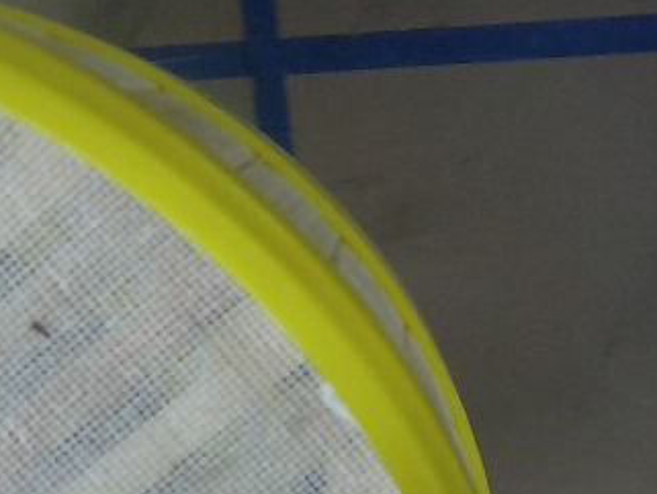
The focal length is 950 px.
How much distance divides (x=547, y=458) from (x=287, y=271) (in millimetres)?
206

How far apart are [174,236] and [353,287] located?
1.48 inches

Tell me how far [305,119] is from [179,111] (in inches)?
6.42

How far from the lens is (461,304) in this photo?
28.4 centimetres

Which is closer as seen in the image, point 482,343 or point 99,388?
point 99,388

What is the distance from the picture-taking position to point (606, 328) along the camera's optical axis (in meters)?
0.279

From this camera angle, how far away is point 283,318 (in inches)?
4.31

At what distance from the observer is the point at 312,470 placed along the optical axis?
14.5cm

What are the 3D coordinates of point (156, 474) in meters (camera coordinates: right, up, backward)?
(-0.027, -0.036, -0.152)

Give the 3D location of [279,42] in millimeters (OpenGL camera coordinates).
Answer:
(-13, 57, -277)

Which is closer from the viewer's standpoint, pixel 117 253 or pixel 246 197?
pixel 246 197

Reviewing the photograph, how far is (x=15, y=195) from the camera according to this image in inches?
5.59

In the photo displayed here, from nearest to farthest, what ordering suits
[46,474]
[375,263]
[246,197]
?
[246,197] → [375,263] → [46,474]

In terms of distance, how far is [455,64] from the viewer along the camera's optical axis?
0.270 metres

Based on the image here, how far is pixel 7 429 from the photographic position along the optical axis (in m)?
0.154

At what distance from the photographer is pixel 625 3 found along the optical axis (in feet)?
0.847

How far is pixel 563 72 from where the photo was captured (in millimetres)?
265

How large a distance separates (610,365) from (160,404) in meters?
0.174

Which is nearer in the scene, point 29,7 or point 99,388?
point 99,388

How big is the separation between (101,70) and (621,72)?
184 millimetres

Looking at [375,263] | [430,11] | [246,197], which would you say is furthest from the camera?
[430,11]

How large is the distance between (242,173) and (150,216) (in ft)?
0.097

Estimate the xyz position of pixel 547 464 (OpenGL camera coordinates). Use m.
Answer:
(0.069, -0.069, -0.291)
